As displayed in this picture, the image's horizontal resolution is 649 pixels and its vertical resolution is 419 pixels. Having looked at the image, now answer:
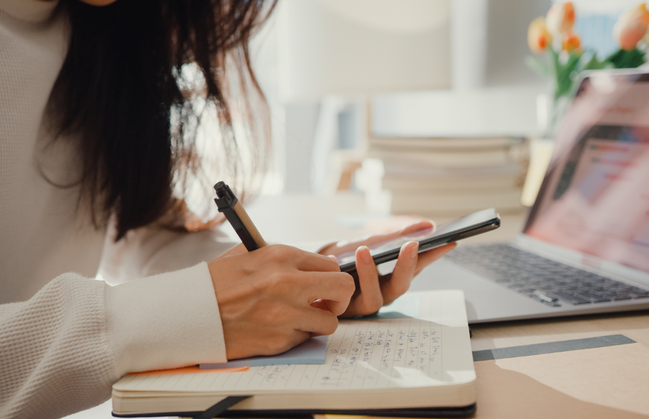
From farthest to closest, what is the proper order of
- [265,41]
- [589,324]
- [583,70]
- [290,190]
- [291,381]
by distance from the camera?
[290,190] → [583,70] → [265,41] → [589,324] → [291,381]

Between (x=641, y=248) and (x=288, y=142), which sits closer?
(x=641, y=248)

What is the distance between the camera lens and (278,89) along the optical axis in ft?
10.1

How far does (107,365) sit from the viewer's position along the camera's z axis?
329 mm

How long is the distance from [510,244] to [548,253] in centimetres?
8

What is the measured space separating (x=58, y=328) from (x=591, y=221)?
65 cm

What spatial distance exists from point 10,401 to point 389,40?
1.10m

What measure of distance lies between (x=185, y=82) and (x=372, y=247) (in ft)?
1.49

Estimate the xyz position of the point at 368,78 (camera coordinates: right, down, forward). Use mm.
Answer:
(115, -339, 1220)

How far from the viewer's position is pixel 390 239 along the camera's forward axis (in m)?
0.53

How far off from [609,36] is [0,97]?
5.06ft

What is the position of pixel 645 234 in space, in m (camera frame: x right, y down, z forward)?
(0.38, 0.03, 0.56)

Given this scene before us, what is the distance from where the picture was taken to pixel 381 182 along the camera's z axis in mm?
1081

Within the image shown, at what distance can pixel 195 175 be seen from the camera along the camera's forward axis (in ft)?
2.59

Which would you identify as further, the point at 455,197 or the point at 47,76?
the point at 455,197

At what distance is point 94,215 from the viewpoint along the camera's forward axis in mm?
688

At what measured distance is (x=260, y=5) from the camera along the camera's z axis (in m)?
0.75

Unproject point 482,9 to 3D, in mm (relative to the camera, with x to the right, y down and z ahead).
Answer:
(463, -585, 1374)

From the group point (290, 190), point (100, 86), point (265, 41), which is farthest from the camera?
point (290, 190)

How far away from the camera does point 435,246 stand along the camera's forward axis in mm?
425

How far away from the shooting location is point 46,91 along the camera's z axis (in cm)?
60

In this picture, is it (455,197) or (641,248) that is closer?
(641,248)

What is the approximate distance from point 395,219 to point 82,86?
2.10ft
